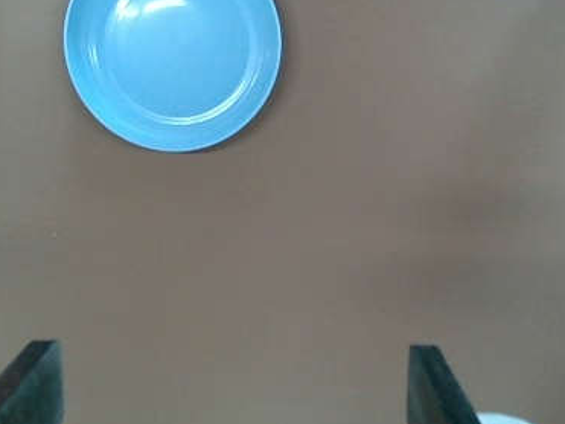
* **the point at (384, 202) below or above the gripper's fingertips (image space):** above
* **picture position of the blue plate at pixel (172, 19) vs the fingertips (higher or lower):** higher
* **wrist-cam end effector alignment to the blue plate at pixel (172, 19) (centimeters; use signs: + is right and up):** (-8.6, 13.1)
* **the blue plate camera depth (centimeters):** 55.7
